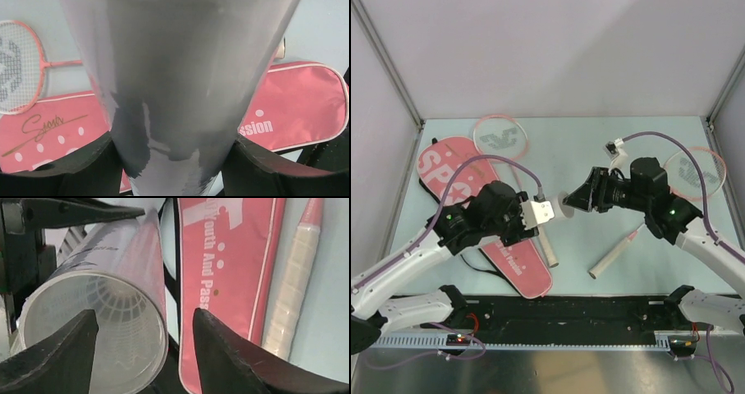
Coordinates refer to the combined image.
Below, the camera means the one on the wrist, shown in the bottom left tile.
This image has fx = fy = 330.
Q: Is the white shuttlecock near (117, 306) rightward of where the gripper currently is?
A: no
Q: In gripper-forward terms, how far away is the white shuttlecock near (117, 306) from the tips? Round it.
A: 3 cm
